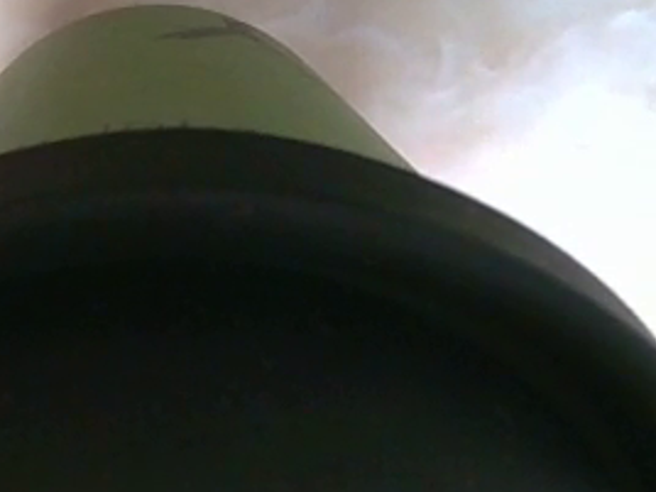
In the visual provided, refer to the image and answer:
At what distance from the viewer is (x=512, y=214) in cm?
18.2

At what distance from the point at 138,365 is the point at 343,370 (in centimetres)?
1.2

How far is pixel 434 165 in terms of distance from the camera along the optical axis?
17.5 centimetres

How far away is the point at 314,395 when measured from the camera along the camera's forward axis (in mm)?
55

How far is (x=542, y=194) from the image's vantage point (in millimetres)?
182

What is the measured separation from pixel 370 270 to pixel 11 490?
2.5cm

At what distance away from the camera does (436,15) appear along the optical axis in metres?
0.16

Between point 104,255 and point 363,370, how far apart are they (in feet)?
0.06

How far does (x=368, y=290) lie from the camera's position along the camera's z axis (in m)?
0.06

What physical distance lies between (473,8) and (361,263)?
113 millimetres

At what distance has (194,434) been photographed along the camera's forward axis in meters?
0.05

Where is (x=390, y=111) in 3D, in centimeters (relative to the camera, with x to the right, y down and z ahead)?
(1.0, -2.3, 16.9)

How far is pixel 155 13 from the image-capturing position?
5.62 inches

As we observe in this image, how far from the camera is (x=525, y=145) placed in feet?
0.58

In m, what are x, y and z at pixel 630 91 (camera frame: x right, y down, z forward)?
(0.051, -0.027, 0.175)

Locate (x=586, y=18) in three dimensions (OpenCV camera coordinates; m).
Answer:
(0.042, -0.038, 0.168)
